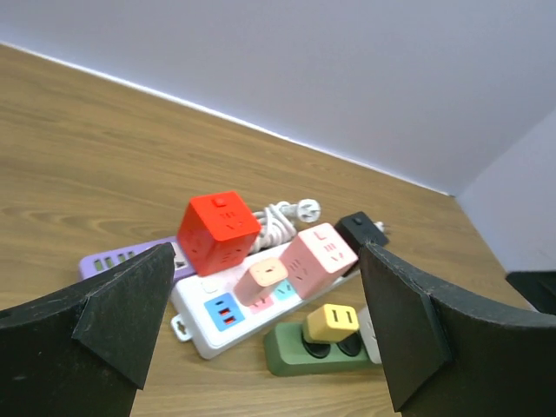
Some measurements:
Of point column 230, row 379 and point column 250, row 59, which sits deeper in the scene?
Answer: Point column 250, row 59.
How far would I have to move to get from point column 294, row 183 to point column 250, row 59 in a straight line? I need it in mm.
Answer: 233 mm.
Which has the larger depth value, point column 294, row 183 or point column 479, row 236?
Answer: Point column 479, row 236.
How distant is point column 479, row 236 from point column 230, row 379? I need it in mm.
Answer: 734 mm.
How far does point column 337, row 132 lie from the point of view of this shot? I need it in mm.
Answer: 750 mm.
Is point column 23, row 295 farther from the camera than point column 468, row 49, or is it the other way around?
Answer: Point column 468, row 49.
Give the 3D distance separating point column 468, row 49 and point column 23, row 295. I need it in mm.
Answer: 791 mm.
